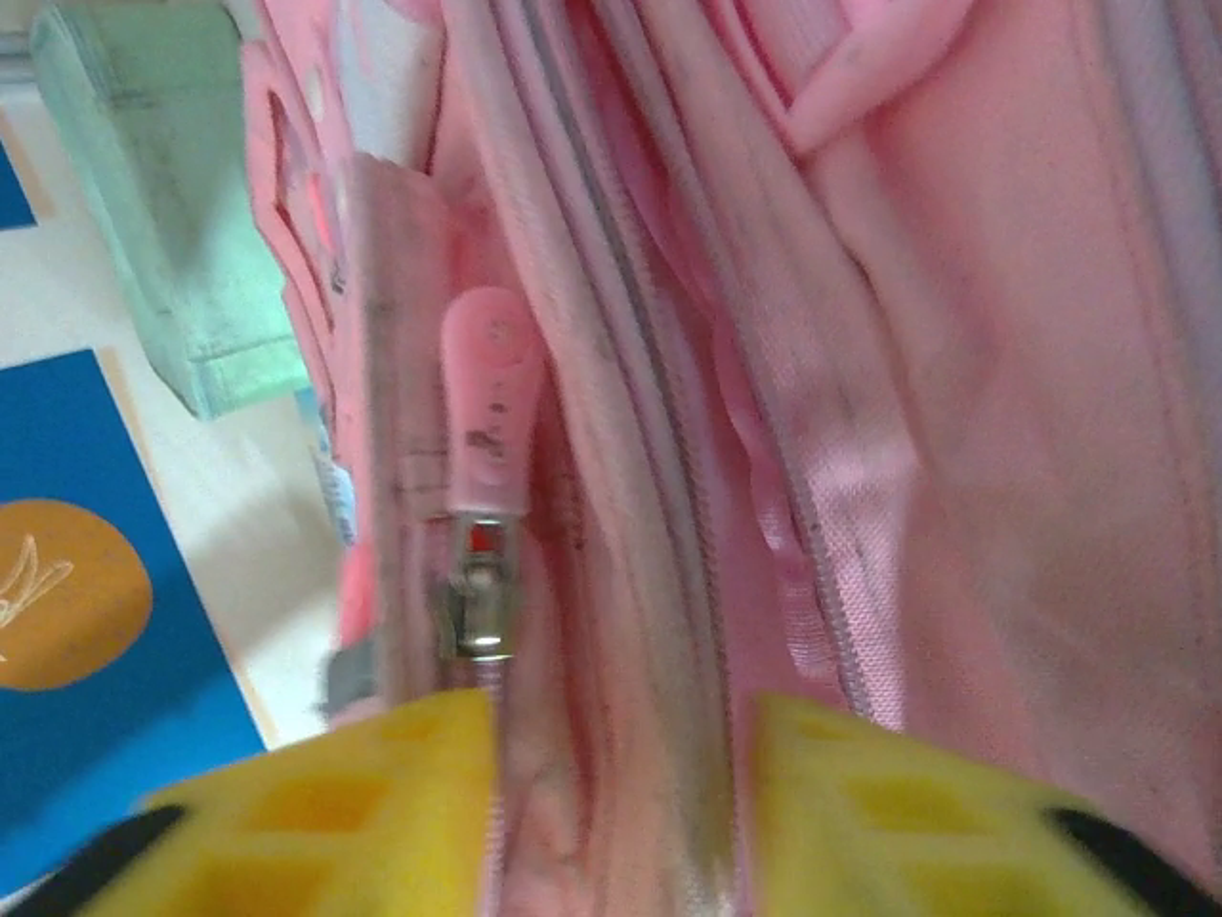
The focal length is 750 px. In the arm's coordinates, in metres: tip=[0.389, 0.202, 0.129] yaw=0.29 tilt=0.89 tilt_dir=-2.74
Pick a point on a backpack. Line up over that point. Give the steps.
Backpack: at (766, 342)
Going straight down, the gripper lands at: (806, 601)
Error right in the picture ≈ -0.018 m
Error up in the picture ≈ 0.036 m
Picture right, in the arm's axes = (cos(yaw), sin(yaw)) = (cos(0.29), sin(0.29)) = (0.958, 0.286)
Picture up, in the arm's axes = (-sin(yaw), cos(yaw)) = (-0.286, 0.958)
Move = error right * picture right + error up * picture up = -0.018 * (0.958, 0.286) + 0.036 * (-0.286, 0.958) = (-0.028, 0.029) m
Target = tip + move = (0.389, 0.202) + (-0.028, 0.029) = (0.361, 0.231) m
Distance to move = sqrt((-0.028)^2 + 0.029^2) = 0.040 m
Lined up before the move (within 0.02 m)? 0.040 >= 0.02, so no
